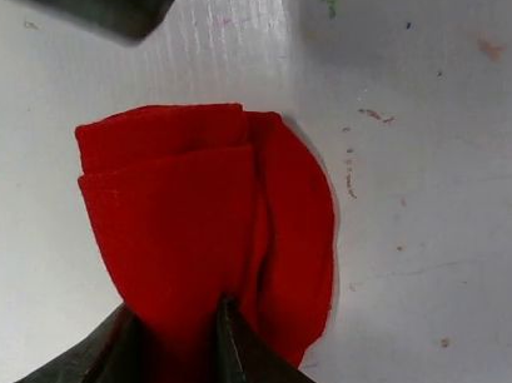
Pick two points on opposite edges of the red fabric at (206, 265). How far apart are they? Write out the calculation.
Physical size ≈ 6.0 cm
Edges: (118, 289), (333, 233)
Size in the image = sqrt((333 - 118)^2 + (289 - 233)^2) = 222 px
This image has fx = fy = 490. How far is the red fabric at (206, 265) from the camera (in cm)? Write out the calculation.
Depth = focal length * physical size / size in the image = 490 * 6.0 / 222 = 13.2 cm
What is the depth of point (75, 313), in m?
0.20
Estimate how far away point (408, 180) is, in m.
0.12
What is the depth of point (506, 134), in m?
0.11
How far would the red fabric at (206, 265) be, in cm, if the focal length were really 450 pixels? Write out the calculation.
Depth = focal length * physical size / size in the image = 450 * 6.0 / 222 = 12.2 cm
